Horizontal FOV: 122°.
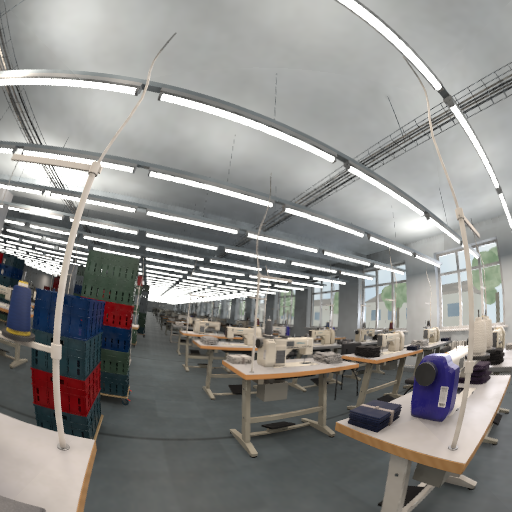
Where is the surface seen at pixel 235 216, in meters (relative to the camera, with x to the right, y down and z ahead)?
(-0.385, -0.742, 4.455)

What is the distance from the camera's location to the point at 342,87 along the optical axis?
1579 millimetres

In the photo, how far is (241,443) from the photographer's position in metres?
1.616

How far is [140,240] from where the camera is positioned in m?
6.432

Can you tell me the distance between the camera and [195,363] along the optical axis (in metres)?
4.905

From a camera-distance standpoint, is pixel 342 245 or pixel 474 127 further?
pixel 342 245

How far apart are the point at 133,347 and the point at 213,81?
614.6cm

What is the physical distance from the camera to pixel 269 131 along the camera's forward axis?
1.325 meters

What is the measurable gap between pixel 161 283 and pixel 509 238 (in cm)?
1244.8

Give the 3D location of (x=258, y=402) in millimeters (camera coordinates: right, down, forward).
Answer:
(34, 1970, 2816)

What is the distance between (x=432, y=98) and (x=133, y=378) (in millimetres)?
5013

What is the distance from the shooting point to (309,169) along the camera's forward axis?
2835mm

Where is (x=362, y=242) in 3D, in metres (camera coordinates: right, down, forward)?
(2.485, -0.315, 5.223)

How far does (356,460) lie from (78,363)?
7.490 ft

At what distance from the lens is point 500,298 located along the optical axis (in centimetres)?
2330.3

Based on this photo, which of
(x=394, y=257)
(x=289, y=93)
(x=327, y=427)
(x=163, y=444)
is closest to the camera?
(x=163, y=444)

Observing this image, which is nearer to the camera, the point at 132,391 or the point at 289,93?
the point at 289,93

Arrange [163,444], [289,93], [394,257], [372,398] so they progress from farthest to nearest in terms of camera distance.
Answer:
[394,257]
[372,398]
[289,93]
[163,444]

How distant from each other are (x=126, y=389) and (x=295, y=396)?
235.2 cm

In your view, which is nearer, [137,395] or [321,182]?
[137,395]

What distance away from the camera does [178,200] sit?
12.860ft

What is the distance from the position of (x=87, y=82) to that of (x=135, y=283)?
2065 mm

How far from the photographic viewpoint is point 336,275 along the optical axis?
7226mm
